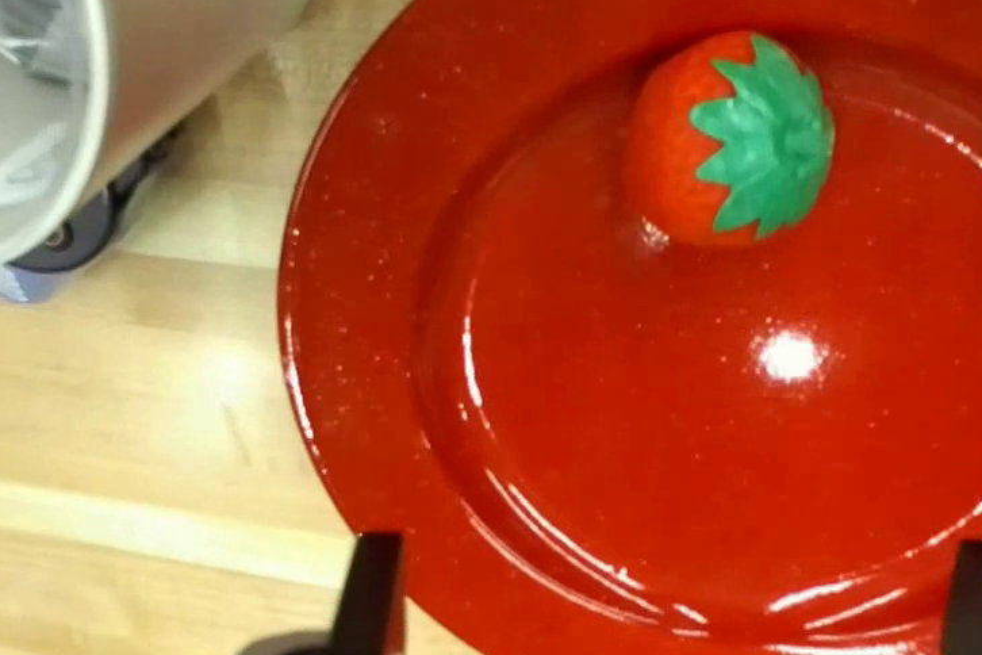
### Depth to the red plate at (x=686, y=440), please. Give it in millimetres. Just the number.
281

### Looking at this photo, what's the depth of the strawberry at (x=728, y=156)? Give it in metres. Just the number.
0.196

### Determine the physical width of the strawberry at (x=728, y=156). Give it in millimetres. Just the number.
41

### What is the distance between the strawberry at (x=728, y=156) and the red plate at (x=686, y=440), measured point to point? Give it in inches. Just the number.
4.0

